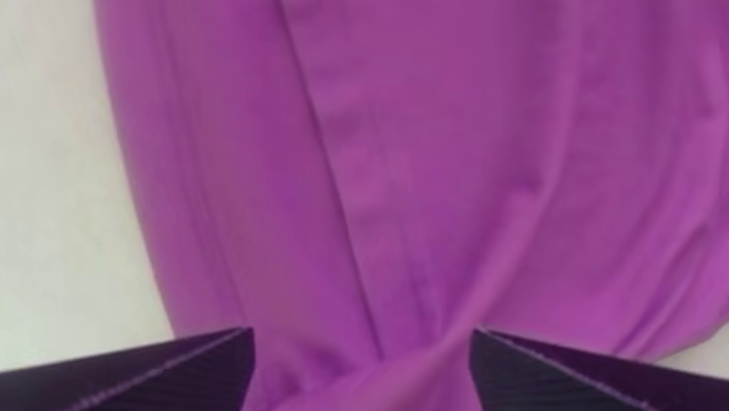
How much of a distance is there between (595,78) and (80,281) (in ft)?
0.632

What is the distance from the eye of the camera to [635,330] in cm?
17.2

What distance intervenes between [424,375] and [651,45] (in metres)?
0.160

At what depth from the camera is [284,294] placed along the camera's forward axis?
15.1 centimetres

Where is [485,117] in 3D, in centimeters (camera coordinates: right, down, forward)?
(4.0, -2.9, 16.1)

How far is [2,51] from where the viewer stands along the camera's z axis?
0.122 m

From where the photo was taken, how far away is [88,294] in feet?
0.449

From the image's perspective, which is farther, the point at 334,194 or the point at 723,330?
the point at 723,330

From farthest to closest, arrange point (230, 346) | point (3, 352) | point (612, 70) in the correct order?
point (612, 70)
point (3, 352)
point (230, 346)

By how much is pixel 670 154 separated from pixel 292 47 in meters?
0.159

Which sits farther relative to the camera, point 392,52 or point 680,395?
point 392,52

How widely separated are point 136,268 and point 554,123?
0.148 meters

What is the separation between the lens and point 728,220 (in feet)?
0.629

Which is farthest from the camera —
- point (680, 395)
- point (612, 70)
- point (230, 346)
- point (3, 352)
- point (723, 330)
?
point (723, 330)

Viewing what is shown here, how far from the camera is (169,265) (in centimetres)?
14.2

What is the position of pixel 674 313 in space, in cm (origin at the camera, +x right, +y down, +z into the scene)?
(13.2, 4.5, 17.9)

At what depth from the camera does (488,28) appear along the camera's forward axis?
15.8cm

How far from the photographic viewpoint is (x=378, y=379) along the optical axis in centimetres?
15.5

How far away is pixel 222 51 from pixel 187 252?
0.200 feet

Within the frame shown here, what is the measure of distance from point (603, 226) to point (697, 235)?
53 mm

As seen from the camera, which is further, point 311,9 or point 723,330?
point 723,330

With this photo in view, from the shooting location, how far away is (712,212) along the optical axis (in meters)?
0.188

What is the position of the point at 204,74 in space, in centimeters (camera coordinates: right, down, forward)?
(-4.7, -3.9, 13.9)
